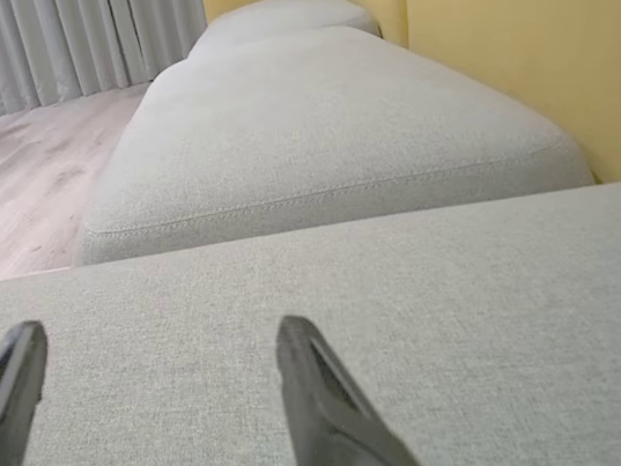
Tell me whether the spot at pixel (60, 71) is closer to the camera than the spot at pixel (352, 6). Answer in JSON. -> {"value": false}
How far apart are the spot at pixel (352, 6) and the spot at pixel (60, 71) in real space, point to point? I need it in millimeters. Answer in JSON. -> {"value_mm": 2324}
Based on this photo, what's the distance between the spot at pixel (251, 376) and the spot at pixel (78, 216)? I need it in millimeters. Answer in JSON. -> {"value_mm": 1503}
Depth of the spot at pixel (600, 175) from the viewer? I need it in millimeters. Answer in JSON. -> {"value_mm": 693}
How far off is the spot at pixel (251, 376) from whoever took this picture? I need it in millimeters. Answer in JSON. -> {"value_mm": 272}
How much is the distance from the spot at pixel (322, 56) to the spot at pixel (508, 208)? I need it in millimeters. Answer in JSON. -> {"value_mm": 736}
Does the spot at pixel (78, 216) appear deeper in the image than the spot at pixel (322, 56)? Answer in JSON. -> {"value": true}
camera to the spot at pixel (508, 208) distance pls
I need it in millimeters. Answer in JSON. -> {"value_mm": 448}
